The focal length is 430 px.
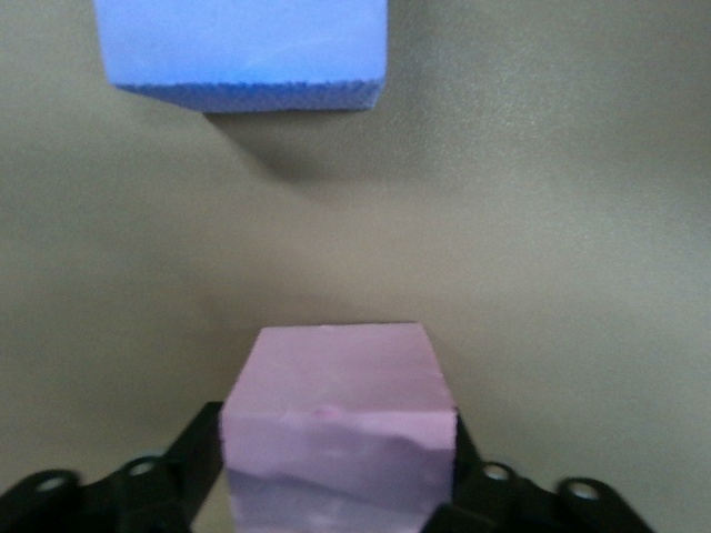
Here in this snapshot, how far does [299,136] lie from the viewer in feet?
0.48

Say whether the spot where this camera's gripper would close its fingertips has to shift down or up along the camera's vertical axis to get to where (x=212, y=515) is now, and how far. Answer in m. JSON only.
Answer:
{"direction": "down", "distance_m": 0.046}

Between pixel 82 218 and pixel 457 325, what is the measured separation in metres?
0.14

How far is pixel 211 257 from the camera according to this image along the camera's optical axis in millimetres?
158

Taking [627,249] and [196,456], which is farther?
[627,249]

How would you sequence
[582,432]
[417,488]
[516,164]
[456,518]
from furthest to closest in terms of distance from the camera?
[582,432] → [516,164] → [417,488] → [456,518]

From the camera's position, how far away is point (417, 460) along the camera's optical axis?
0.368ft

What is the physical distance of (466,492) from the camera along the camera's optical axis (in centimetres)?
9.9

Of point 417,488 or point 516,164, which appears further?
point 516,164

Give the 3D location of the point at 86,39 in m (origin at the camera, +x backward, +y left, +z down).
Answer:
(-0.137, 0.088, -0.075)

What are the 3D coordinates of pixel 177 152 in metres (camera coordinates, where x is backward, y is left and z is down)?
(-0.147, 0.063, -0.041)

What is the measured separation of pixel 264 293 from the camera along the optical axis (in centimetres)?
16.2

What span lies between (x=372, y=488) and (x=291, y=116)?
117 mm

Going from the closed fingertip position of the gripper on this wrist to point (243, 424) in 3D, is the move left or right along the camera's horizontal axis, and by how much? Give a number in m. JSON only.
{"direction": "left", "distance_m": 0.019}

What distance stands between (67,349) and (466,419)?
0.532 ft

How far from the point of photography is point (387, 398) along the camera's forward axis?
114 mm

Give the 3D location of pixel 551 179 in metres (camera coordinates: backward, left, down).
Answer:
(-0.153, -0.069, -0.033)

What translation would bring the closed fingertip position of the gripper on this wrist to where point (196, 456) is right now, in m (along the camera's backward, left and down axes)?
(0.040, 0.037, -0.008)

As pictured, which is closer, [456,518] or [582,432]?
[456,518]

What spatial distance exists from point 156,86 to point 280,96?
2.9 centimetres

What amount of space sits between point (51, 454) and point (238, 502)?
0.383 ft

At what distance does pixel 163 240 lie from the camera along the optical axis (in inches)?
6.13

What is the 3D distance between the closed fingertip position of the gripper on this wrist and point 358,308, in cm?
4.9

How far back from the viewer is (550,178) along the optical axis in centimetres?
15.3

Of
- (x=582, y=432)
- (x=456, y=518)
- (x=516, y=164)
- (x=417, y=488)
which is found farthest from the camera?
(x=582, y=432)

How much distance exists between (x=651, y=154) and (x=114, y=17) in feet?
0.55

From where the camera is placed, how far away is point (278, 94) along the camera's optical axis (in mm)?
105
